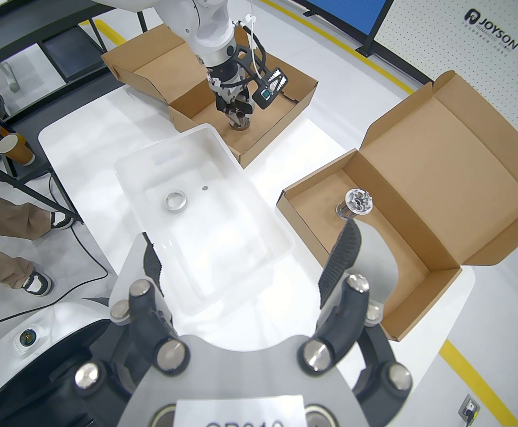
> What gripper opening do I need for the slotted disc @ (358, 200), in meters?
Probably around 0.053 m.
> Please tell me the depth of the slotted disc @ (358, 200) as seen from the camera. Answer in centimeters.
Depth: 39.2 cm.
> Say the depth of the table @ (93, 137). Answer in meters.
Around 0.460 m.
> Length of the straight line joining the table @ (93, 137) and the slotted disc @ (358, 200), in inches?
They're about 25.1 in apart.
